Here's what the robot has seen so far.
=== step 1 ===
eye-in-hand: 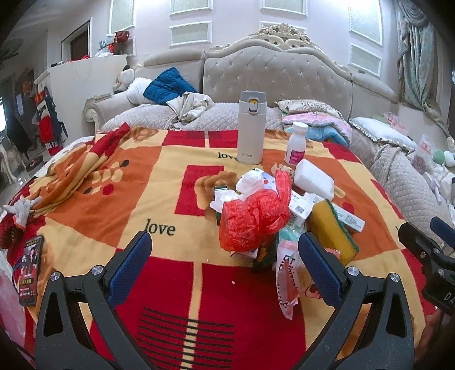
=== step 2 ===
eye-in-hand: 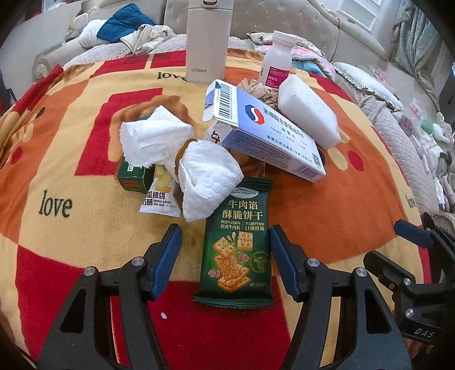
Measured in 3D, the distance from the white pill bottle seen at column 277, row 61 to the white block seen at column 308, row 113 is 0.138m.
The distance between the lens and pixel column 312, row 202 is 0.148m.
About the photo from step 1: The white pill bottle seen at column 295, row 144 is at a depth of 0.389m.
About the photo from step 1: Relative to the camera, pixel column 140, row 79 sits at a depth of 1.480m.
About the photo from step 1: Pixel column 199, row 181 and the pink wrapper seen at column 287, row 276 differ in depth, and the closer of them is the pink wrapper seen at column 287, row 276.
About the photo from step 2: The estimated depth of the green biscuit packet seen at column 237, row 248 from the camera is 0.108m.
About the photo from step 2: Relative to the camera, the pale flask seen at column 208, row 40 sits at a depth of 0.177m.
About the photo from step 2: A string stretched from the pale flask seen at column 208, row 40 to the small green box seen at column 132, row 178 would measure 0.208m.
